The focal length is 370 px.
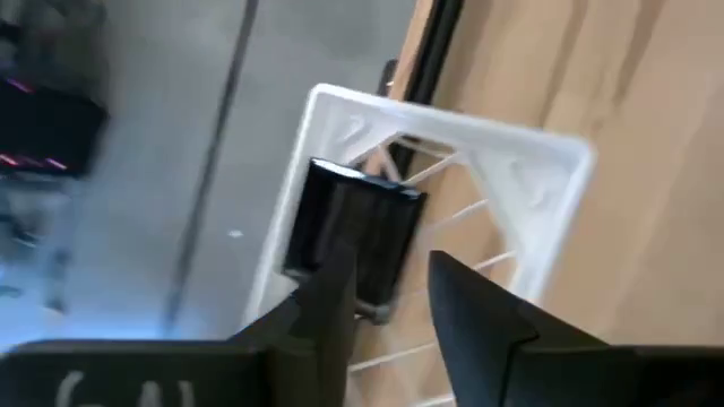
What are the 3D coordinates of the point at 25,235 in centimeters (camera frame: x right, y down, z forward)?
(-252.3, 21.1, 269.6)

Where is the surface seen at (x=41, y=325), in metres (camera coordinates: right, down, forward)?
(-2.272, 0.827, 2.548)

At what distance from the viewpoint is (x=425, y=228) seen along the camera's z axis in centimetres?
32.3

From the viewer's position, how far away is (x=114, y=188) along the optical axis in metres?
2.154

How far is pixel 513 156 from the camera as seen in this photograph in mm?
148

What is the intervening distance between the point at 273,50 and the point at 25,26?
1795mm

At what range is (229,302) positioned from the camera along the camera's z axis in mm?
1679

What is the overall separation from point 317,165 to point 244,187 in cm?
155.4

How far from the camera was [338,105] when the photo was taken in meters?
0.187

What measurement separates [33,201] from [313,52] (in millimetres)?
2504

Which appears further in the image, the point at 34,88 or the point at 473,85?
the point at 34,88

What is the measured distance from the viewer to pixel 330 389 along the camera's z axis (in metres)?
0.068

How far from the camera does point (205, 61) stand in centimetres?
180.6

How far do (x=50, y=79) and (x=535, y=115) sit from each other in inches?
113.13

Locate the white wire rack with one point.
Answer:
(454,129)

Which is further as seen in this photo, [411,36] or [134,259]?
[134,259]

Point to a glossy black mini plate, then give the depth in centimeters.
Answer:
(352, 226), 17.4 centimeters

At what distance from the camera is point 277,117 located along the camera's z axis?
1.576 metres

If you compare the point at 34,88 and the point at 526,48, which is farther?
the point at 34,88
